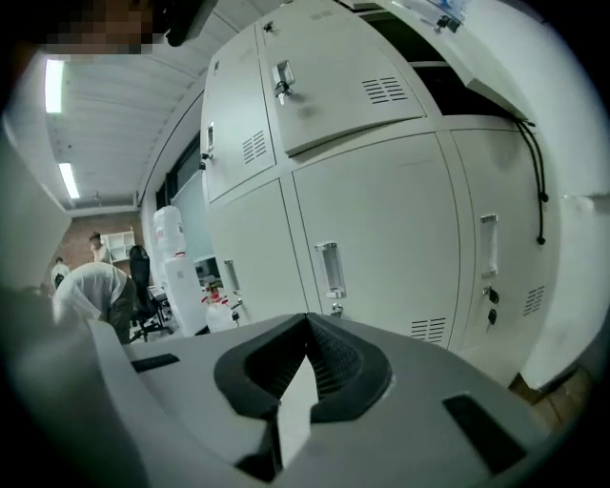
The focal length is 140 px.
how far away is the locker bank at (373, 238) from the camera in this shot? Approximately 22.0 centimetres.
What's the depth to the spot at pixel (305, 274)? Approximately 28.4 centimetres.
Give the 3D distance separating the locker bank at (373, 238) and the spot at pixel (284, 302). Approximately 23.5 centimetres.
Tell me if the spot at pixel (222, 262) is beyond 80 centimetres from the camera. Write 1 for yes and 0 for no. 0
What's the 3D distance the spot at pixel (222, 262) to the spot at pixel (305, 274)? Approximately 27.2 centimetres.
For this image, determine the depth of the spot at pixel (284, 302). Approximately 32.0 centimetres.
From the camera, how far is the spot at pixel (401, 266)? Approximately 20.7 centimetres.
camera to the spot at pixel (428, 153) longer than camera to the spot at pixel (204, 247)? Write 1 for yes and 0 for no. 0
